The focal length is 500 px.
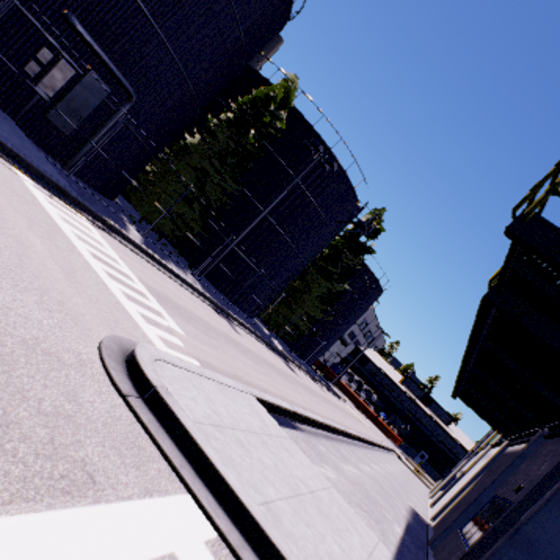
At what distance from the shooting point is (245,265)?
35.2 m

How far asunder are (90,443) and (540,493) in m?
6.98

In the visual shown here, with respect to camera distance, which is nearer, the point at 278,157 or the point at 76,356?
the point at 76,356

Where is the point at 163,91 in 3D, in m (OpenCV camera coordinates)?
(-4.79, -7.62, 20.27)

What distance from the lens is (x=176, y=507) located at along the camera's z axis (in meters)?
4.61

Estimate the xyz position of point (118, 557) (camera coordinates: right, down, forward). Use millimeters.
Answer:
(-1122, 1915, 3337)

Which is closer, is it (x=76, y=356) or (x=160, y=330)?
(x=76, y=356)

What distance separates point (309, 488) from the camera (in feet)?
27.3

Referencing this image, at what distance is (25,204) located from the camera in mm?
9499

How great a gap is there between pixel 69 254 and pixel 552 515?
30.3 ft

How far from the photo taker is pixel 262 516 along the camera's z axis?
211 inches

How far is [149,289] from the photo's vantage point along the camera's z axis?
13.2 meters

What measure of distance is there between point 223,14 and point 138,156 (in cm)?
683

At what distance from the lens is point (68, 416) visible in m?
4.31

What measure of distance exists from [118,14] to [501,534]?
715 inches

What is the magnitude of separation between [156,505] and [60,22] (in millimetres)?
16788

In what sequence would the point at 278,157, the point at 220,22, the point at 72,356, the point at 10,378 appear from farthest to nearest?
the point at 278,157 → the point at 220,22 → the point at 72,356 → the point at 10,378

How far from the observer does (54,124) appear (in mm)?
17356

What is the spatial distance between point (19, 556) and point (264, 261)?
3342 cm

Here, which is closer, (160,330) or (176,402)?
(176,402)

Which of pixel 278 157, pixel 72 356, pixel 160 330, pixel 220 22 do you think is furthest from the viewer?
pixel 278 157

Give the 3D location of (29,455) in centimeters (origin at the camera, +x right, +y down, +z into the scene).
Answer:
(-180, 125, 342)

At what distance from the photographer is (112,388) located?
565cm
